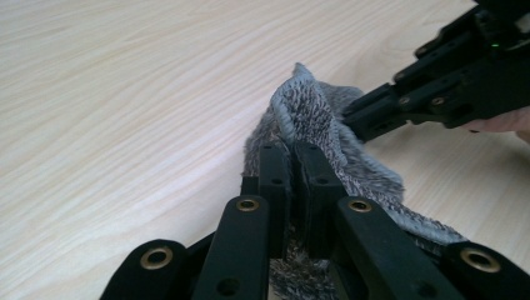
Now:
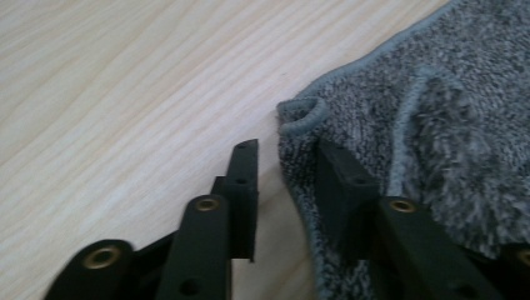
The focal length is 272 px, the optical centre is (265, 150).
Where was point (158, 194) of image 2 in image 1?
[101, 204]
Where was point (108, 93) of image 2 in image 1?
[77, 138]
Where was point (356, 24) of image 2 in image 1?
[248, 104]
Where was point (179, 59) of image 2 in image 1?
[130, 120]
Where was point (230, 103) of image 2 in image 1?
[159, 148]
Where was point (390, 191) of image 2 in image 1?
hidden
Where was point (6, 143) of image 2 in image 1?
out of view
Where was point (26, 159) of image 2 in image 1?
[10, 179]
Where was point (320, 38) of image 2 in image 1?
[224, 111]
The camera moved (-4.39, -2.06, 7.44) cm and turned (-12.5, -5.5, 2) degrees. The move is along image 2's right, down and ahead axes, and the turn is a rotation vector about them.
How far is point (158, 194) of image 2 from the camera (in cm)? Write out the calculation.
Same point in image 1: (101, 204)
Lens distortion: small
Without the rotation = (101, 204) rotated by (12.5, 5.5, -2) degrees = (138, 148)
Parallax in y = 148 - 194 = -46 px
Pixels from centre = 148 - 150 = -2 px
Depth = (focal length × move down - pixels from centre × move ahead) / parallax = (272 × (-2.06) - (-2) × 7.44) / (-46) = (-560.32 - (-14.88)) / (-46) = -545.44 / (-46) = 11.9 cm
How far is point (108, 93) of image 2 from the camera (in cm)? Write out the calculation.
Same point in image 1: (77, 138)
Lens distortion: small
Without the rotation = (77, 138) rotated by (12.5, 5.5, -2) degrees = (107, 86)
Parallax in y = 86 - 93 = -7 px, too small to triangulate
Depth by eye ≈ 13.8 cm
